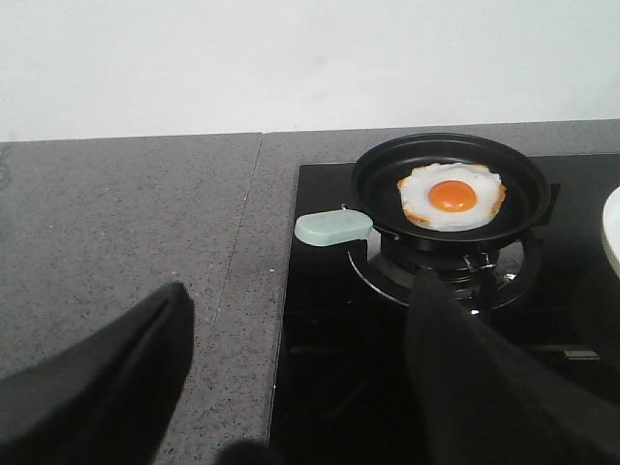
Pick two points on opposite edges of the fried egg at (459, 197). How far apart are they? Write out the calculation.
True size ≈ 8.9 cm
Edge pixels: (401, 197), (505, 197)
Apparent size = 505 - 401 = 104 px
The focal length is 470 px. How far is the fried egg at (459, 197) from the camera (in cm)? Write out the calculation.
Depth = focal length · true size / apparent size = 470 · 8.9 / 104 = 40.2 cm
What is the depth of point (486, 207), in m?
0.401
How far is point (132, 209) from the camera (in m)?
0.568
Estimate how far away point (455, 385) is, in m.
0.096
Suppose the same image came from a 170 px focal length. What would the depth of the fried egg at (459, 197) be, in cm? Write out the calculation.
Depth = focal length · true size / apparent size = 170 · 8.9 / 104 = 14.5 cm
